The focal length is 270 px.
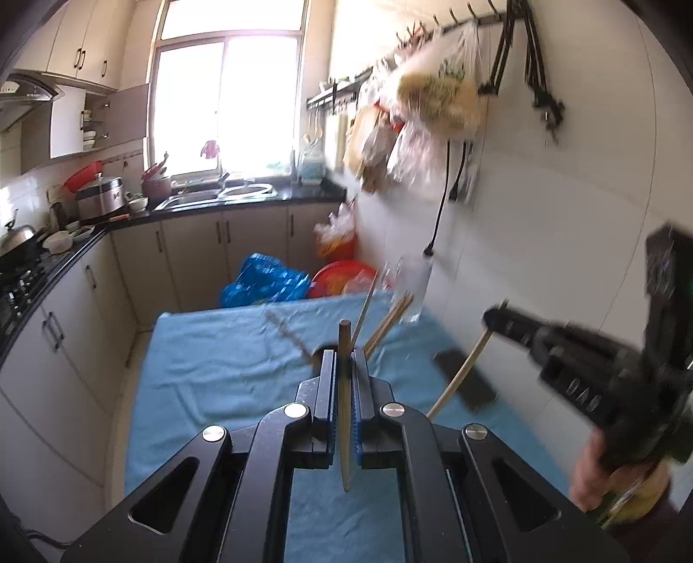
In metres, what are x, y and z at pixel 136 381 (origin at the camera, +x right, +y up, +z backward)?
(-1.178, -0.526, -1.098)

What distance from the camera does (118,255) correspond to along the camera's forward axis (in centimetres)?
113.4

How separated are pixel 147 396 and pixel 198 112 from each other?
192.7 cm

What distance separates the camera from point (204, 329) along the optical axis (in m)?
0.552

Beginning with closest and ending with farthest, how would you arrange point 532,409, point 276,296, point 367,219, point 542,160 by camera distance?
point 542,160
point 532,409
point 276,296
point 367,219

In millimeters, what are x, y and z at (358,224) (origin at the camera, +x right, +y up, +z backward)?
(73, 337, -1378)

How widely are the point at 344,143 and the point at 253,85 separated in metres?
0.918

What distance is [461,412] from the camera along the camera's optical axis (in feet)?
1.380

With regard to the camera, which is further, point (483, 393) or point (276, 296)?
point (276, 296)

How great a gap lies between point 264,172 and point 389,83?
4.918 ft

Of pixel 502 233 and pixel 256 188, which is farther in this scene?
pixel 256 188

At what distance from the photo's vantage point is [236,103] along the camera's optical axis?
1469 mm

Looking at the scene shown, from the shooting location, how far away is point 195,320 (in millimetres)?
575

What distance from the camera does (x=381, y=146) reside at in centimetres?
90.1

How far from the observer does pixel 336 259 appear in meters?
1.399

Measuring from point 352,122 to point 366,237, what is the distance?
0.609m

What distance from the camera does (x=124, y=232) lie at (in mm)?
1096
